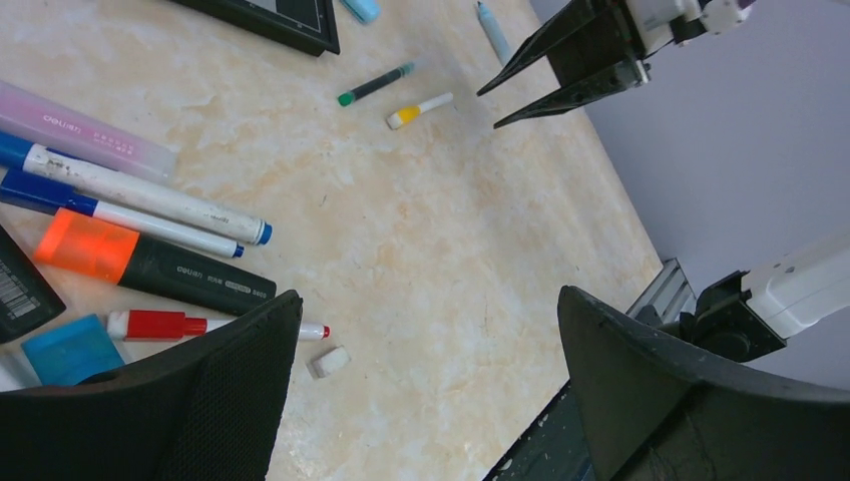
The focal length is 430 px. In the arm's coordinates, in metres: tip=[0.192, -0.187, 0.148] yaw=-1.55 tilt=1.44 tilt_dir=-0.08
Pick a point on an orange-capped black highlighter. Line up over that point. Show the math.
Orange-capped black highlighter: at (150, 266)
Going straight down, the gripper lands at: (272, 371)
Error right in the image ~ -0.075 m
Error up in the image ~ 0.035 m
Image right, in the arm's axes = (cos(yaw), sin(yaw)) = (cos(-1.55), sin(-1.55)) = (0.021, -1.000)
Image up, in the arm's axes = (-sin(yaw), cos(yaw)) = (1.000, 0.021)
Move = error right * image right + error up * image up = -0.075 * (0.021, -1.000) + 0.035 * (1.000, 0.021) = (0.033, 0.076) m
Goal = tip + move = (0.192, -0.187) + (0.033, 0.076) = (0.225, -0.111) m
Distance to move = sqrt(0.033**2 + 0.076**2) = 0.083 m
Lined up already (within 0.02 m)? 0.083 >= 0.02, so no
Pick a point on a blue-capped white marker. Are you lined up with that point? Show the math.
Blue-capped white marker: at (140, 195)
Going straight down, the gripper lands at: (272, 371)
Error right in the image ~ -0.090 m
Error up in the image ~ 0.070 m
Image right, in the arm's axes = (cos(yaw), sin(yaw)) = (cos(-1.55), sin(-1.55)) = (0.021, -1.000)
Image up, in the arm's axes = (-sin(yaw), cos(yaw)) = (1.000, 0.021)
Move = error right * image right + error up * image up = -0.090 * (0.021, -1.000) + 0.070 * (1.000, 0.021) = (0.068, 0.091) m
Goal = tip + move = (0.192, -0.187) + (0.068, 0.091) = (0.260, -0.096) m
Distance to move = sqrt(0.068**2 + 0.091**2) = 0.114 m
Lined up (within 0.02 m)? 0.114 >= 0.02, so no
